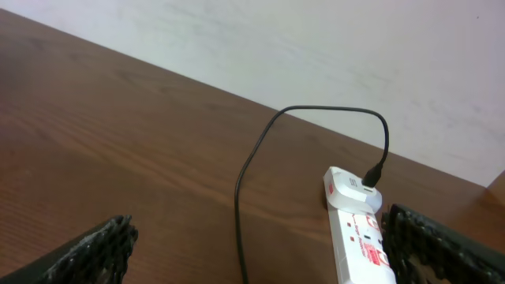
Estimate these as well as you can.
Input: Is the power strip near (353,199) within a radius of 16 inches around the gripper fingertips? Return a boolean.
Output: True
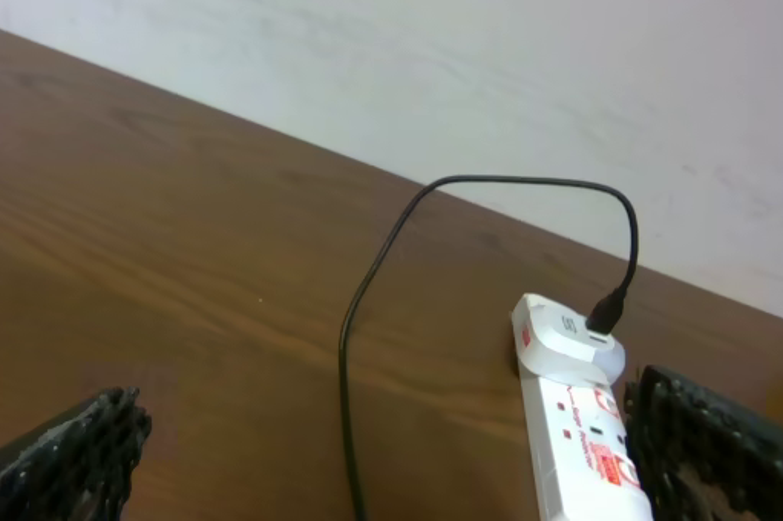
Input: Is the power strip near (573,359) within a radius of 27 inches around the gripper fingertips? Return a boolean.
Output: True
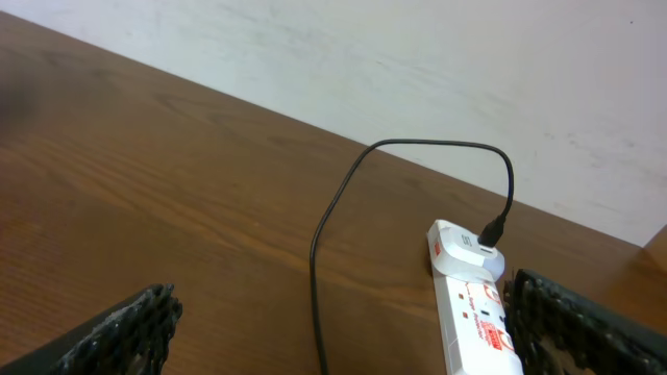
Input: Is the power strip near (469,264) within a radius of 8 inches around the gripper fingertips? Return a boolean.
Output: False
